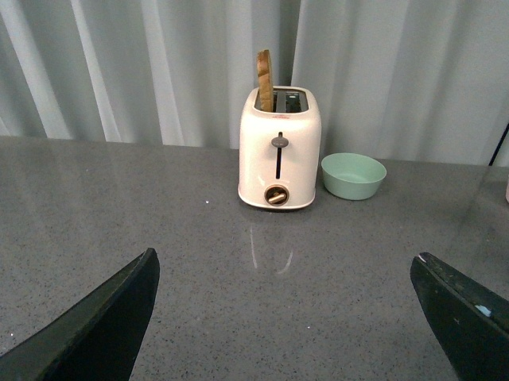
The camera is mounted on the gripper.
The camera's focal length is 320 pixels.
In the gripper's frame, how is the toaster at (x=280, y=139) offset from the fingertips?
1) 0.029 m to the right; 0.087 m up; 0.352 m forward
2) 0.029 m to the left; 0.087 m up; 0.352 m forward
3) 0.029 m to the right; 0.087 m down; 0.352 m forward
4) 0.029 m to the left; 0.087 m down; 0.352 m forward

3

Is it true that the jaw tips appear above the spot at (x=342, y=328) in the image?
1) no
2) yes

2

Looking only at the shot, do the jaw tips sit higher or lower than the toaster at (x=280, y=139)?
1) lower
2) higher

1

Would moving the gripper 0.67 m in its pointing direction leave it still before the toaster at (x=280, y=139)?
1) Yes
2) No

2

